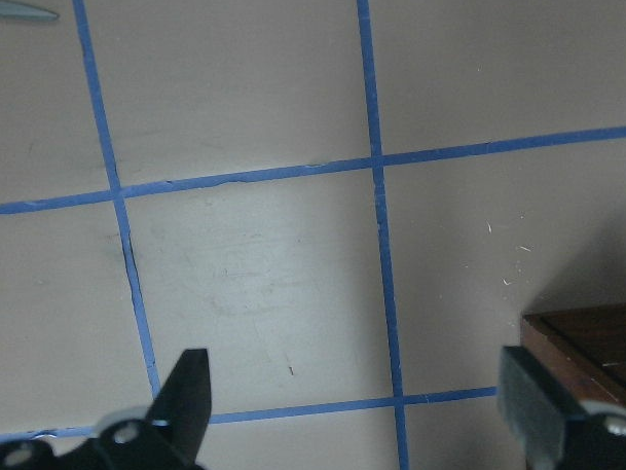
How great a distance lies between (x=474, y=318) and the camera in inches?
17.85

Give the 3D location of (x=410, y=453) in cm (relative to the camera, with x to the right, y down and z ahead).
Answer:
(9.9, 22.1, 48.6)

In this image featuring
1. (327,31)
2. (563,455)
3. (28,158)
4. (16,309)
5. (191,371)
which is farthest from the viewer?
(16,309)

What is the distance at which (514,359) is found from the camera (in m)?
0.126

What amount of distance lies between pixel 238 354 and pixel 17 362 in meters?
0.219

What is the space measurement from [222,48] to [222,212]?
0.141m

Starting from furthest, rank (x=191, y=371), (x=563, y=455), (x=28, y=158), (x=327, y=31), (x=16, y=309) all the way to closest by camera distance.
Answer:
(x=16, y=309), (x=28, y=158), (x=327, y=31), (x=191, y=371), (x=563, y=455)

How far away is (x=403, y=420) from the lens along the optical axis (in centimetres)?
47.8

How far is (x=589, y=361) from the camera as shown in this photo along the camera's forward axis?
36.1cm

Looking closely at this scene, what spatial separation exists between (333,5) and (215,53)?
0.354ft

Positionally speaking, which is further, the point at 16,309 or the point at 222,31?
the point at 16,309

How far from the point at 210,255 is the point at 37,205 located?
164 millimetres

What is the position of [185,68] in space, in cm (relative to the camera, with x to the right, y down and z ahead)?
(-11.0, -14.3, 41.5)

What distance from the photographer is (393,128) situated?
0.420 metres

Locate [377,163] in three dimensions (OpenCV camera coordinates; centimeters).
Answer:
(5.8, -6.4, 42.7)

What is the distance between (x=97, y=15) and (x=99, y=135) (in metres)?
0.099

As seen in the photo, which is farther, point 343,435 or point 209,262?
point 343,435

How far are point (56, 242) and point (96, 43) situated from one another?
182 mm

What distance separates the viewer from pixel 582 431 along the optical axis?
98 mm

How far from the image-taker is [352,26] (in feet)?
1.326

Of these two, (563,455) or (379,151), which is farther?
(379,151)

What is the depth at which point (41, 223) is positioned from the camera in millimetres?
447

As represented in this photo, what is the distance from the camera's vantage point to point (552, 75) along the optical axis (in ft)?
1.334
